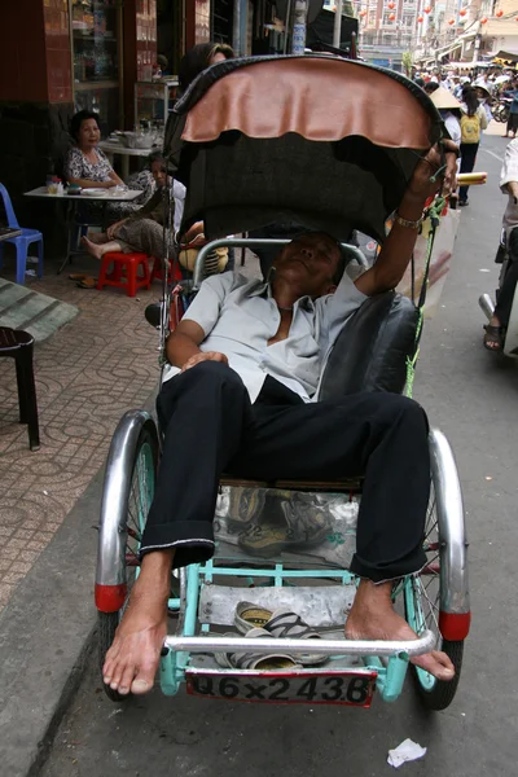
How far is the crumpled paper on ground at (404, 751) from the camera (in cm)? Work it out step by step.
Edge pixels: (387, 763), (426, 747)
Real size: about 12.8 cm
Apparent size = sqrt((426 - 387)^2 + (763 - 747)^2) = 42 px
Focal length: about 730 px
Depth = focal length * real size / apparent size = 730 * 12.8 / 42 = 222.5 cm
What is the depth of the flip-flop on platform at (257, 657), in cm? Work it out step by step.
Edge pixels: (215, 660), (292, 657)
Real size: about 20.7 cm
Apparent size = sqrt((292 - 215)^2 + (660 - 657)^2) = 77 px
Depth = focal length * real size / apparent size = 730 * 20.7 / 77 = 196.2 cm
